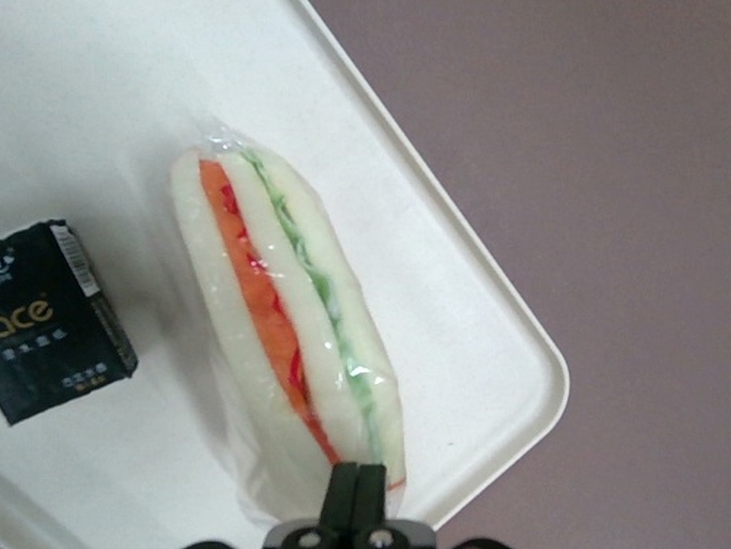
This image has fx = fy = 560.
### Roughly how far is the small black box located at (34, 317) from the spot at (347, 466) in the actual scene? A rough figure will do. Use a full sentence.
The distance of the small black box located at (34, 317) from the spot at (347, 466) is about 15 centimetres.

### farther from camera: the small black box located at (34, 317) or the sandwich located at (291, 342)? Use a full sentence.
Between the small black box located at (34, 317) and the sandwich located at (291, 342), the object deeper in the scene is the small black box.

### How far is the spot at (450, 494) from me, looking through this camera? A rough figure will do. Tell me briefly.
The depth at the spot at (450, 494) is 31 centimetres.

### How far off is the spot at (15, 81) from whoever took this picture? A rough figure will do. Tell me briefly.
The depth at the spot at (15, 81) is 25 centimetres.

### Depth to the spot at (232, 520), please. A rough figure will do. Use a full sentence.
The image puts the spot at (232, 520) at a depth of 29 centimetres.

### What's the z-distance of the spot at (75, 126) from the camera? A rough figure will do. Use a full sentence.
The spot at (75, 126) appears at a camera distance of 26 centimetres.

